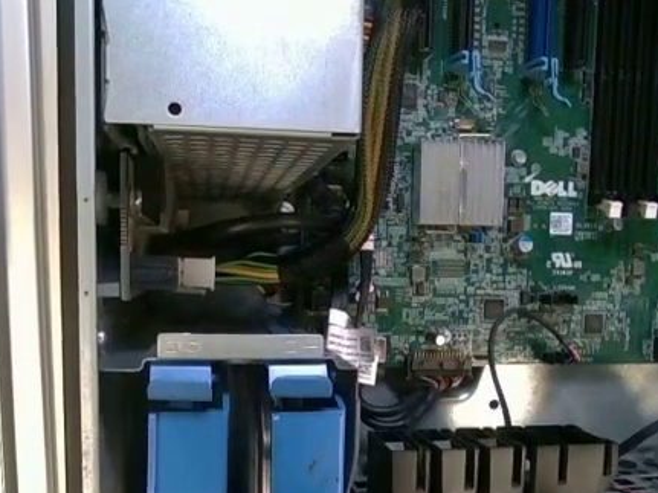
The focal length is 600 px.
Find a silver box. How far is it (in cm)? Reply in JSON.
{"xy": [235, 48], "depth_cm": 14.2}
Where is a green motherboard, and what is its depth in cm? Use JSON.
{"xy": [629, 284], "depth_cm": 32.0}
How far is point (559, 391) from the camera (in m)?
0.334
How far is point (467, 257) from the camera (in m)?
0.305
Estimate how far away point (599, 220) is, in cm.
31.4
